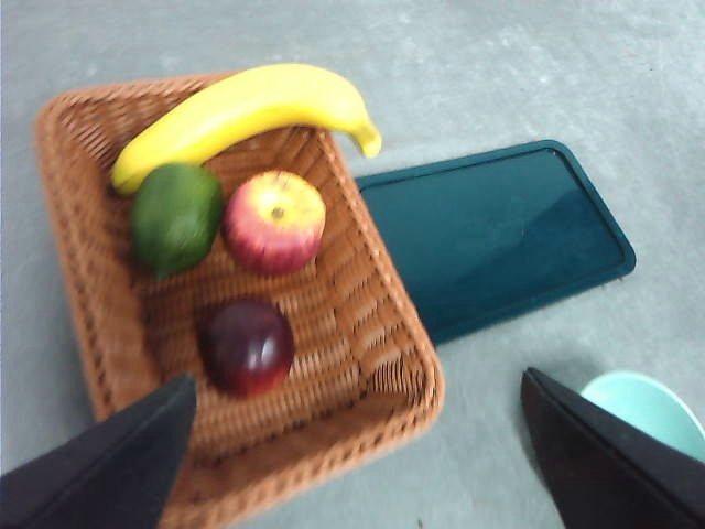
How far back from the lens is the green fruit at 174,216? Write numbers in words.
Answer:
Thirty-three centimetres
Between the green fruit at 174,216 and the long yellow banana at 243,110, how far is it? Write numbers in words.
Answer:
Nine centimetres
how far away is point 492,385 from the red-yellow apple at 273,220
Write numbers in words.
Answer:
Twenty-two centimetres
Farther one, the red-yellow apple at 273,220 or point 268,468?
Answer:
The red-yellow apple at 273,220
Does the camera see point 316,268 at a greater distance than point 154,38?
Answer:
No
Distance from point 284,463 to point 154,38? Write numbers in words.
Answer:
Forty centimetres
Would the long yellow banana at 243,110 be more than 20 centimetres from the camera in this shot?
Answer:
Yes
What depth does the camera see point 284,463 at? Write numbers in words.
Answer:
Twenty-nine centimetres
